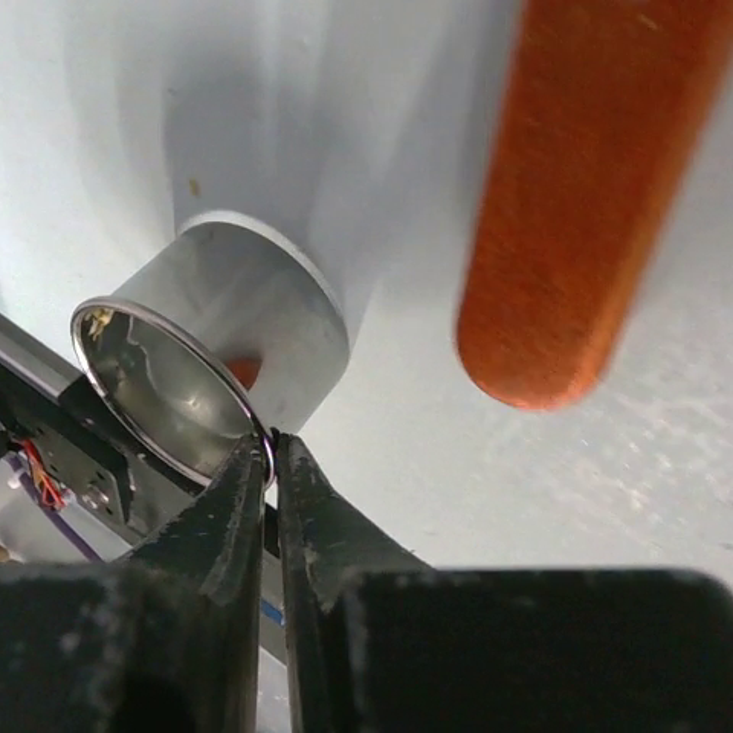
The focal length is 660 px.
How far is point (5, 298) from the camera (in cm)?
27.2
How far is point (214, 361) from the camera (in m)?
0.132
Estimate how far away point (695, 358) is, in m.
0.106
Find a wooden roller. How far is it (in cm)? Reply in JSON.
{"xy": [622, 60], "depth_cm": 7.3}
